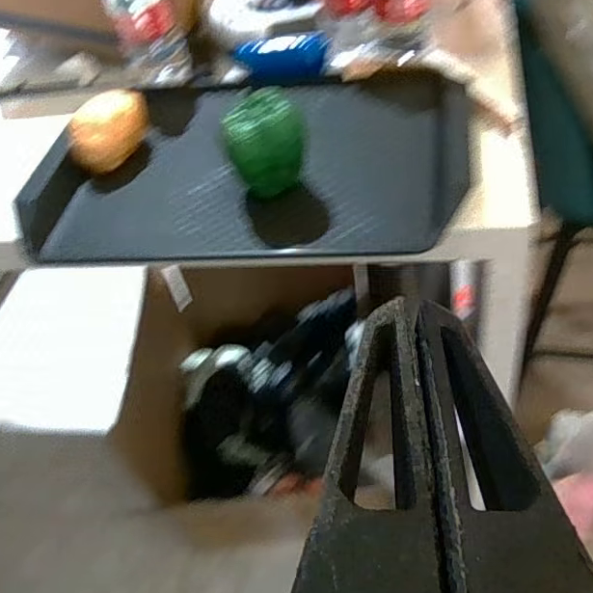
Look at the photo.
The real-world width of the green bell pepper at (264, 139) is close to 71 mm.
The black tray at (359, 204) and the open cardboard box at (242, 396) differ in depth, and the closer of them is the black tray.
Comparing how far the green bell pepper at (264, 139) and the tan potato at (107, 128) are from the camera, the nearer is the green bell pepper.
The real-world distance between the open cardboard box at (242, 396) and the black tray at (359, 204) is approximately 758 mm.
